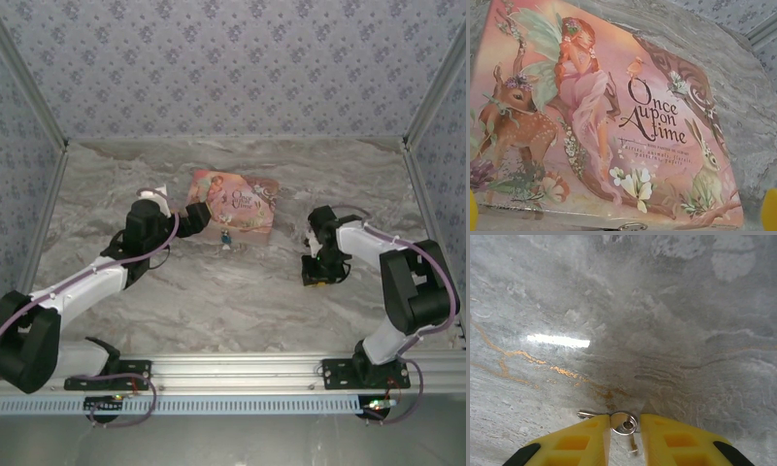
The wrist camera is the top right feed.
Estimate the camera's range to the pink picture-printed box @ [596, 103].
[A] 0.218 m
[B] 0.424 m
A
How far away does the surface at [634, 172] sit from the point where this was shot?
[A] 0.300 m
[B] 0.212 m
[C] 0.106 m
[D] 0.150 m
B
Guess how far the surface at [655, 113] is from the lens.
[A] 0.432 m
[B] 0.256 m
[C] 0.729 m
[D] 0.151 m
B
